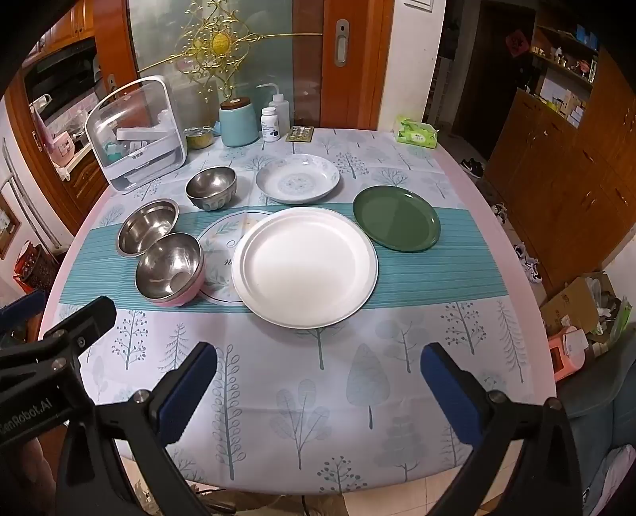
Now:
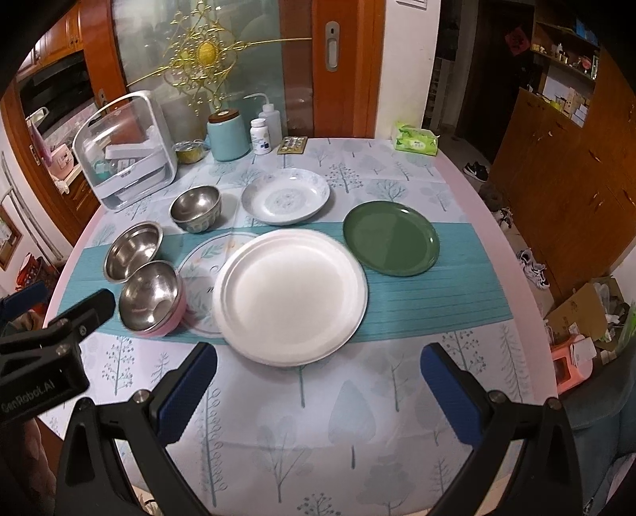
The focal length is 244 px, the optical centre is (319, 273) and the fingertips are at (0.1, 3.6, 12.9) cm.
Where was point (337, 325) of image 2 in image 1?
[351, 293]
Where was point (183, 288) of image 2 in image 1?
[204, 259]
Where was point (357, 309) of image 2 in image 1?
[369, 279]
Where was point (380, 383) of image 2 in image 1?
[392, 346]
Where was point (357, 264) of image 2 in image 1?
[367, 240]
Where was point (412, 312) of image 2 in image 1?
[418, 284]
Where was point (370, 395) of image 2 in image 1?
[383, 358]
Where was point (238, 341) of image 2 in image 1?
[258, 308]
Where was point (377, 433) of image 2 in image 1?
[392, 393]
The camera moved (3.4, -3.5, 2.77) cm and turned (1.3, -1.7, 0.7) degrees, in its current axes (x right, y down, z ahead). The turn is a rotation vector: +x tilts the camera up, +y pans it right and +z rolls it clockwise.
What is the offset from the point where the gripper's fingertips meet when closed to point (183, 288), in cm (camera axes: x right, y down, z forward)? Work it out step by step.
Same point in image 1: (204, 259)
Lens distortion: too large to triangulate
Depth by eye ≈ 31.1 cm
Right of the camera ≈ -19.5 cm
Down from the camera ≈ 2.1 cm
Offset = (right, down, depth) - fingertips = (-19.5, 2.1, 31.1) - (0.1, 3.6, 12.9) = (-19.6, -1.5, 18.2) cm
Between the fingers? no
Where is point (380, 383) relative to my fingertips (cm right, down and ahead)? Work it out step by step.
Same point in image 1: (392, 346)
Lens distortion: too large to triangulate
Depth by eye ≈ 28.7 cm
Right of the camera ≈ 8.0 cm
Down from the camera ≈ 14.3 cm
Offset = (right, down, depth) - fingertips = (8.0, 14.3, 28.7) - (0.1, 3.6, 12.9) = (7.9, 10.7, 15.8) cm
Between the fingers? no
